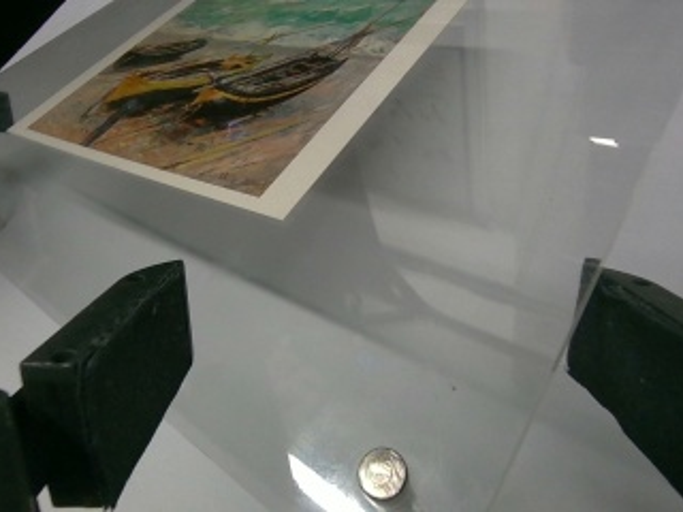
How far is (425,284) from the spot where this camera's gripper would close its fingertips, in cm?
4.5

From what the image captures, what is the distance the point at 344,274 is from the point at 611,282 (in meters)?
0.100

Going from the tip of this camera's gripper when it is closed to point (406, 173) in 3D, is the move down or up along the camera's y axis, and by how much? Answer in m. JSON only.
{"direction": "up", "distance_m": 0.038}

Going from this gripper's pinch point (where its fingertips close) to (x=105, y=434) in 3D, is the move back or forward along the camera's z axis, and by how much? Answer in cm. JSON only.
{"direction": "back", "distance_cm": 4.8}

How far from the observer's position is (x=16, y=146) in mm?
333

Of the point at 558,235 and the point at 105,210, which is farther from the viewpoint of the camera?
the point at 105,210

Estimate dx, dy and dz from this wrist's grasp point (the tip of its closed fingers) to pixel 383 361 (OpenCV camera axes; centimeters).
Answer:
(0.5, 2.7, 3.4)

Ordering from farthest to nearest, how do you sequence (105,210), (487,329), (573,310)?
1. (105,210)
2. (487,329)
3. (573,310)

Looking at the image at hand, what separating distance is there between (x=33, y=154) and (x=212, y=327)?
0.231 m

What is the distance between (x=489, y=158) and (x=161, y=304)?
128 millimetres

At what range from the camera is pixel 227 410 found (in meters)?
0.160

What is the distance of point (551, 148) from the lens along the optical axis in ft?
0.520

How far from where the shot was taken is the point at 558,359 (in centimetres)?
11.1

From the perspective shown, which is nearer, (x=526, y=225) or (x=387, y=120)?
(x=526, y=225)

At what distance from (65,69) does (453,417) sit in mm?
391

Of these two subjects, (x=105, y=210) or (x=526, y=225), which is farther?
(x=105, y=210)

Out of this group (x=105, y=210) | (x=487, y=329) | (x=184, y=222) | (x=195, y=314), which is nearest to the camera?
(x=487, y=329)

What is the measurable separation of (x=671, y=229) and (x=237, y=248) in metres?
0.152

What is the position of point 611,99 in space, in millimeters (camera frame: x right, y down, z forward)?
(93, -54, 159)

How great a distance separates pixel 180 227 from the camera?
0.217m

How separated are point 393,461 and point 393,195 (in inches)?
3.78

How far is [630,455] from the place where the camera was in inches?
4.35

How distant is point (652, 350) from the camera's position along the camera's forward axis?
0.231ft

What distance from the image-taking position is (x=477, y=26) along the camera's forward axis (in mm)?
201

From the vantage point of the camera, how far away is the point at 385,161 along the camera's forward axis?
0.186 metres

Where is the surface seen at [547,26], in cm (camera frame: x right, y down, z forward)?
(8.3, -9.2, 18.5)

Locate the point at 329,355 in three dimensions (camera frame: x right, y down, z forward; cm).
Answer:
(-0.4, 3.3, 15.5)
